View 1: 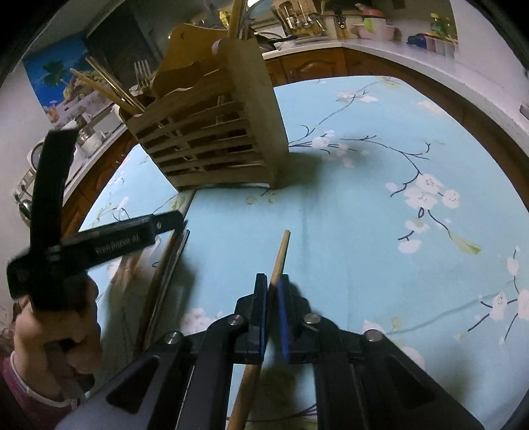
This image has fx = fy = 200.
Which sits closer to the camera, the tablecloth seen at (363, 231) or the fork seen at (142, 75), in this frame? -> the tablecloth
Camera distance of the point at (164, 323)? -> 13.5 centimeters
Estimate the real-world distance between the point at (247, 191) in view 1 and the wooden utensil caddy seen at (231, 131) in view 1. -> 6.2 centimeters
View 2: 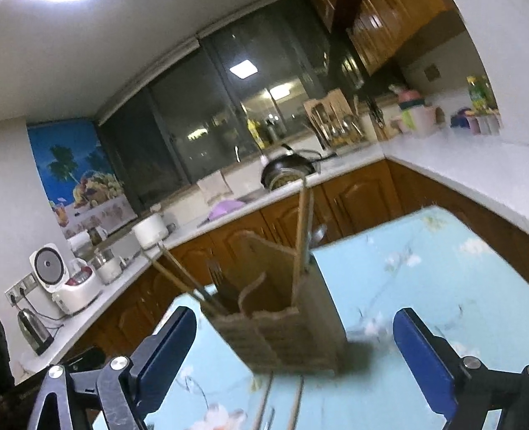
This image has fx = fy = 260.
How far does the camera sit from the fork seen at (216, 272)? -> 33.9 centimeters
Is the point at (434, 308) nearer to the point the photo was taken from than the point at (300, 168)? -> yep
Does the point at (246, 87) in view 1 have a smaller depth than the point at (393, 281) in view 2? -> yep
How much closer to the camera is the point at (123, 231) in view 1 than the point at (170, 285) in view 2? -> 140.3 centimeters
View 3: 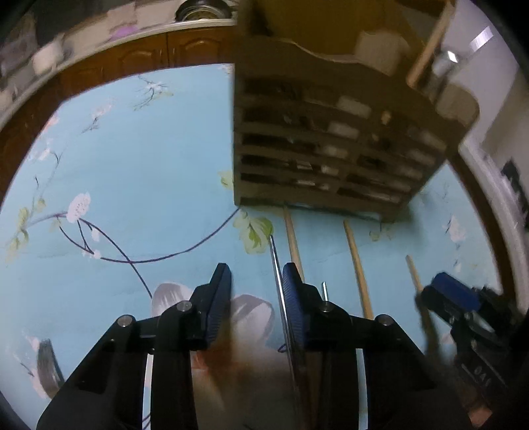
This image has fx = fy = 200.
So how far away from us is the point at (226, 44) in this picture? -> 75.1 centimeters
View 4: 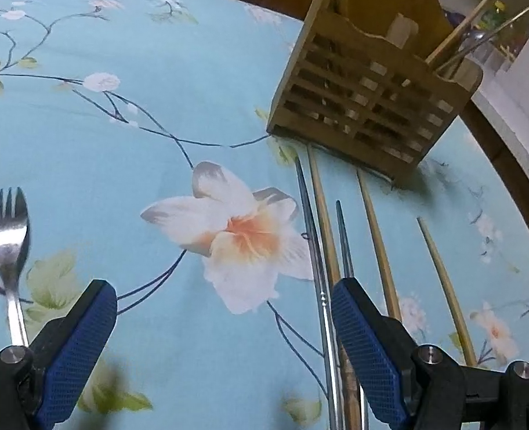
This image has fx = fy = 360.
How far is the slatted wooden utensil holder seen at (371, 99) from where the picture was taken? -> 26.7 centimeters
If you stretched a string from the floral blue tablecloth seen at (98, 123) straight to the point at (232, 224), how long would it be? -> 11.9 centimeters
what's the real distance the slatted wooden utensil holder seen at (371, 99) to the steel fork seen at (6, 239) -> 27.0 centimeters
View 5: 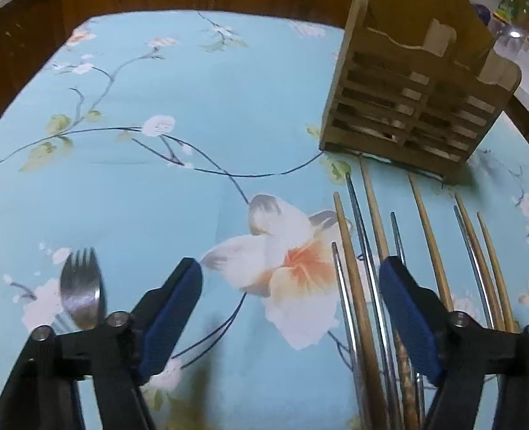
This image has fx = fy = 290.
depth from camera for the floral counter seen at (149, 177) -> 21.0 centimeters
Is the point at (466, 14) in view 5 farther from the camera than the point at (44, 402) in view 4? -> yep
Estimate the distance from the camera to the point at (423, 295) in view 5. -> 8.2 centimeters
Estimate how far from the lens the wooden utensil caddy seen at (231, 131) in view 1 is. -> 15.1 centimeters
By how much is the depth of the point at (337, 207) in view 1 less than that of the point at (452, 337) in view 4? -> 8.4 centimeters
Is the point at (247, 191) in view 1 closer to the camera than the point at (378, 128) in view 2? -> yep
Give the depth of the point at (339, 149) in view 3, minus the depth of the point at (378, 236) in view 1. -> -2.4 centimeters
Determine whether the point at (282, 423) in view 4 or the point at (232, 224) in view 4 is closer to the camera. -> the point at (282, 423) in view 4
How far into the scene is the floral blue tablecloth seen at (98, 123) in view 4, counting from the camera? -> 22.8 centimeters
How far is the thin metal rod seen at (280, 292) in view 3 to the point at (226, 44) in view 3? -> 112.4 centimeters
